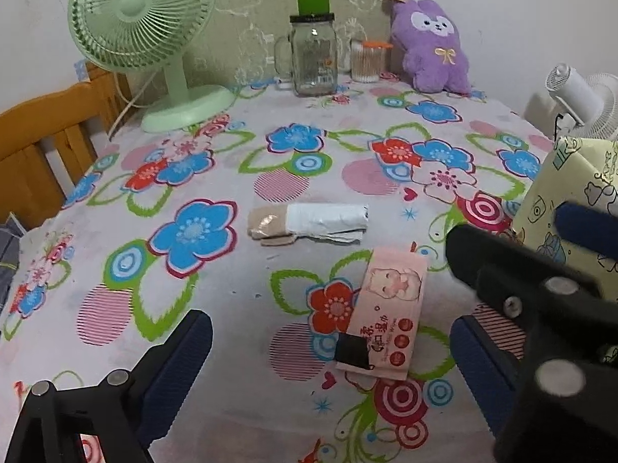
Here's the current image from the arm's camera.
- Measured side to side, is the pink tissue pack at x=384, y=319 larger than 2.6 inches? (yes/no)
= no
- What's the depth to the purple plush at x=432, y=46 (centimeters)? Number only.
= 46.6
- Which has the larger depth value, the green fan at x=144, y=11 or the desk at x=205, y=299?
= green fan
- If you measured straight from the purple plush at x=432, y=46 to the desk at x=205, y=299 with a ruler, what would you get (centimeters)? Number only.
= 53.1
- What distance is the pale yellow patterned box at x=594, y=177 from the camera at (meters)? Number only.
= 0.131
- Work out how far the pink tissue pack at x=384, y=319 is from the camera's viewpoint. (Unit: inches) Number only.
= 6.9
